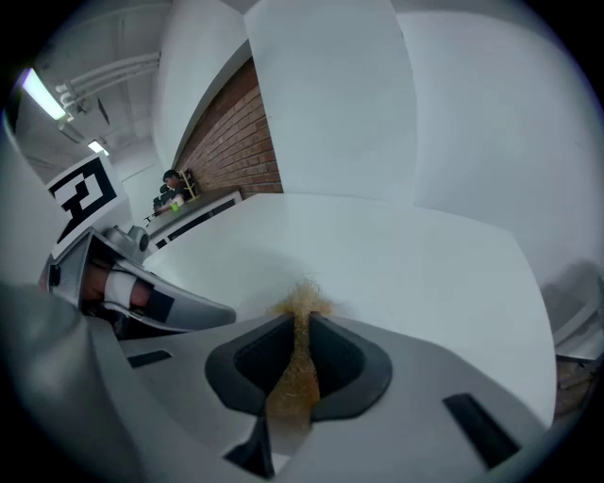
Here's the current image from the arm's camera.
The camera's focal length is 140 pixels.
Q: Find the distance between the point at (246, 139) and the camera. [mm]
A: It's 719 millimeters away.
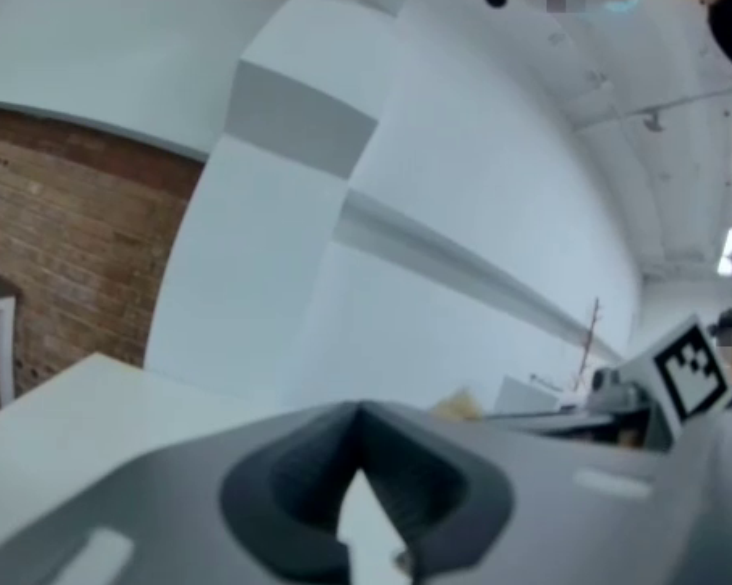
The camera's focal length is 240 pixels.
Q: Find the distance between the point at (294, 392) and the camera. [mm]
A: It's 891 millimeters away.
